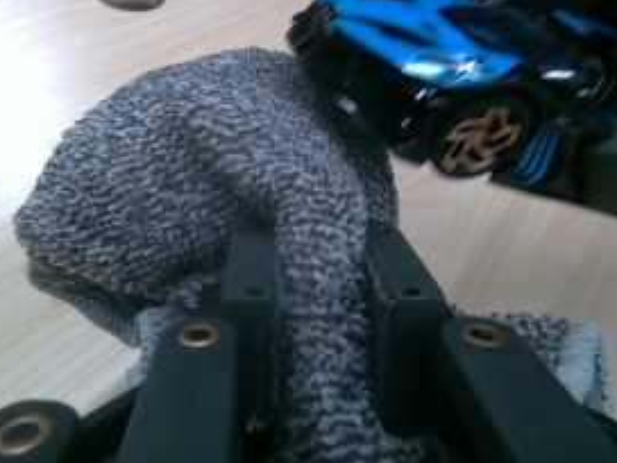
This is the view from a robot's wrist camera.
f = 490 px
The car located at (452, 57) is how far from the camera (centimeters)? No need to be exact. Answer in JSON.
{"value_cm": 10}
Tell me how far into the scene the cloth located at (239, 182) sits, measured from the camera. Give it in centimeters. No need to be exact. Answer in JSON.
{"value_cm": 9}
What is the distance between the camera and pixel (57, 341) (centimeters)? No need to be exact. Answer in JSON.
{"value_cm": 18}
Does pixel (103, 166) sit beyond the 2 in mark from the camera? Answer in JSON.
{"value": true}
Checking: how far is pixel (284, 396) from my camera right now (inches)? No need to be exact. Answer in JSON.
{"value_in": 3}
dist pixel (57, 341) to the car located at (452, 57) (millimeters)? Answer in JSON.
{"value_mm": 166}
